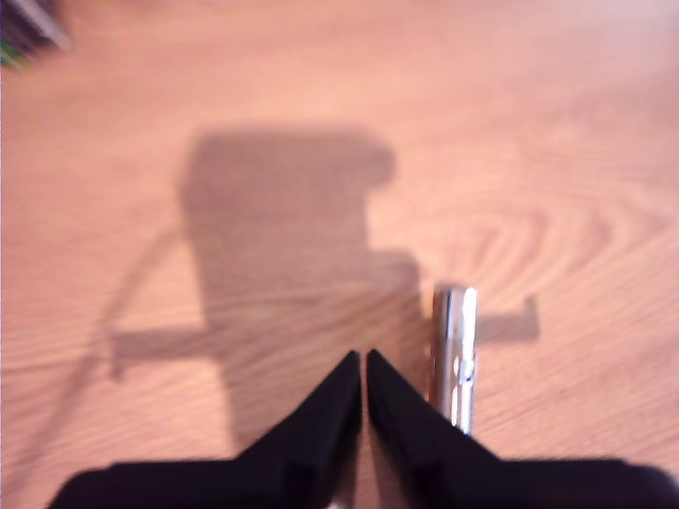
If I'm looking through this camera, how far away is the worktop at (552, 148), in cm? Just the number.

23.4

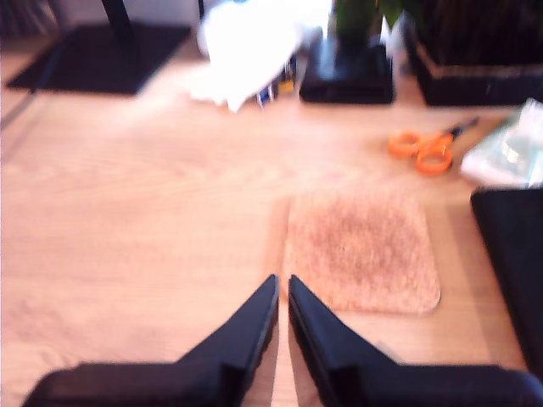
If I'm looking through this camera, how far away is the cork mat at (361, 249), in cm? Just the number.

26.0

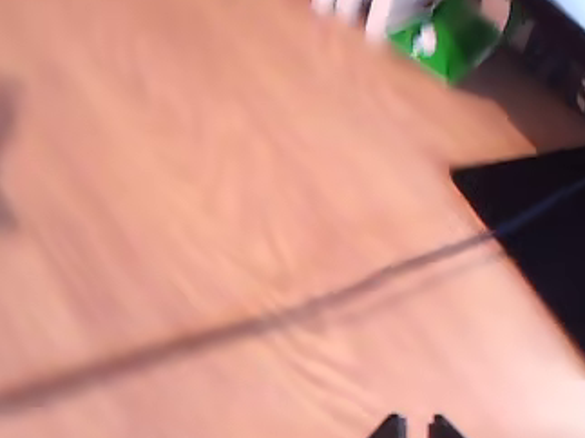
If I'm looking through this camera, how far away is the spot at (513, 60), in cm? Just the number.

68.9

